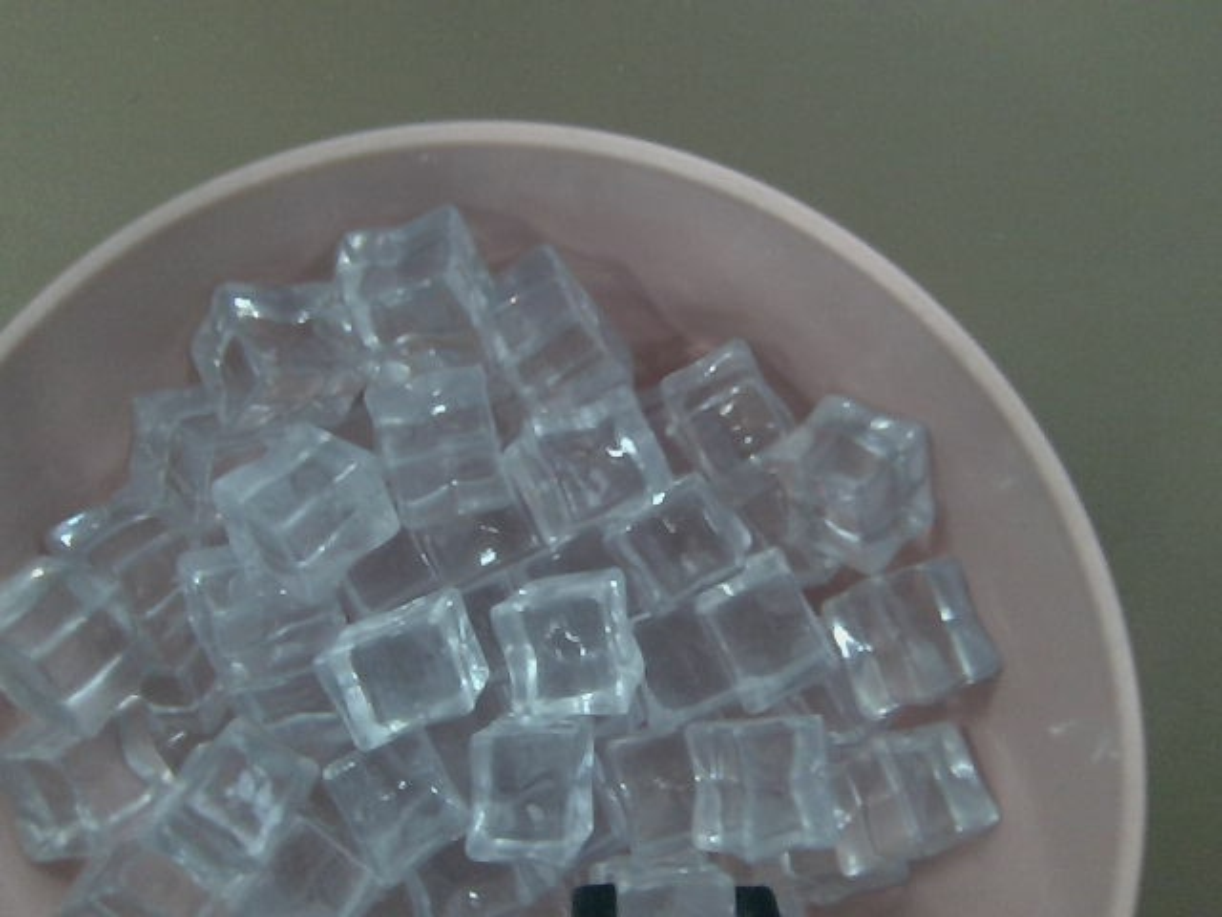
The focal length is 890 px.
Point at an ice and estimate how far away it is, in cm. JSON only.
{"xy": [401, 669], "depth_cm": 16.6}
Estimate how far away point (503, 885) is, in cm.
17.3
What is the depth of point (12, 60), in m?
0.24
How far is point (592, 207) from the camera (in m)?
0.15
